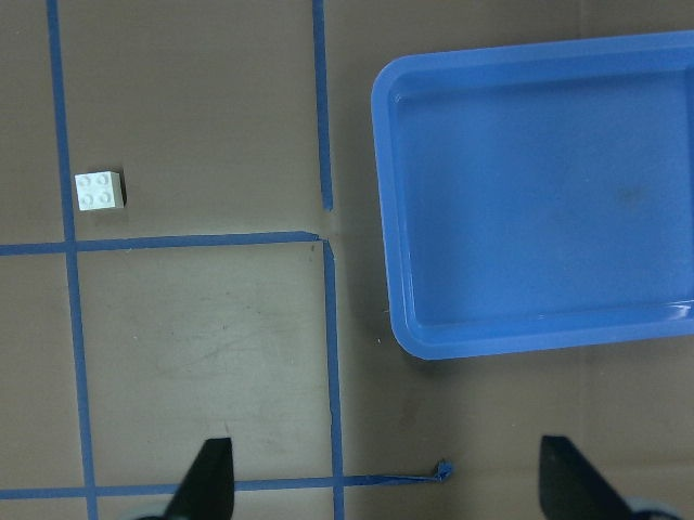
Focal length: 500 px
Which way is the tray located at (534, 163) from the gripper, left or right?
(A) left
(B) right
(B) right
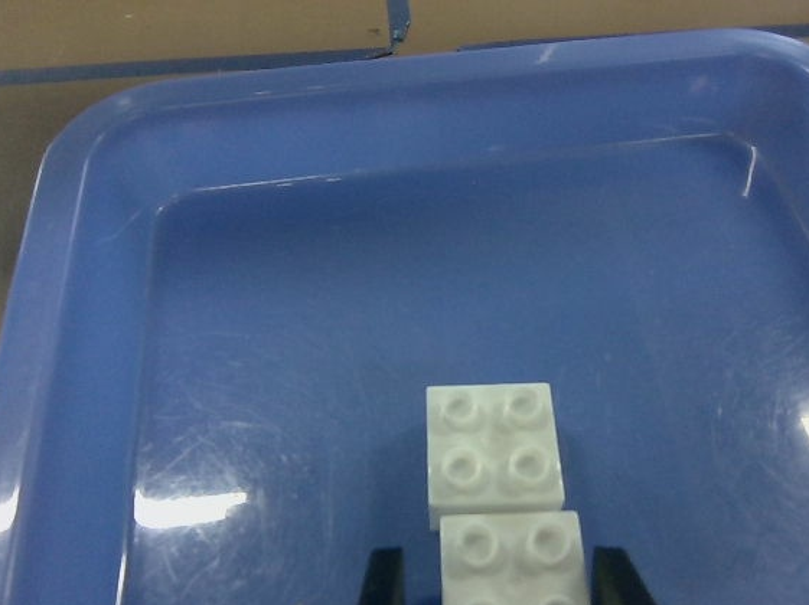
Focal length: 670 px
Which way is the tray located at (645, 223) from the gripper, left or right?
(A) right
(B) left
(A) right
